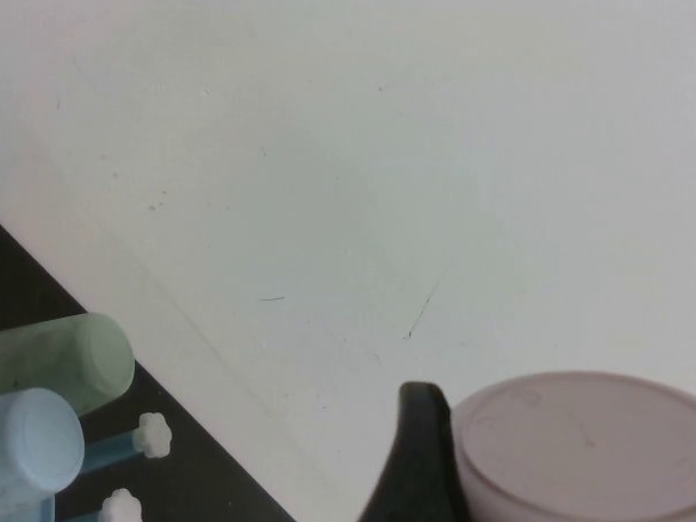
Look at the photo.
How far is the point at (74,93) from where the picture was taken, in meters?
Answer: 0.459 metres
What's the distance from my viewpoint to the point at (71,133), in meters?
Answer: 0.471 metres
Checking: how far is the point at (389,162) from my camera right now, in meters?
Answer: 0.443 metres
From where this photo was taken, how far away is the point at (193,395), in meters?
Answer: 0.557 metres
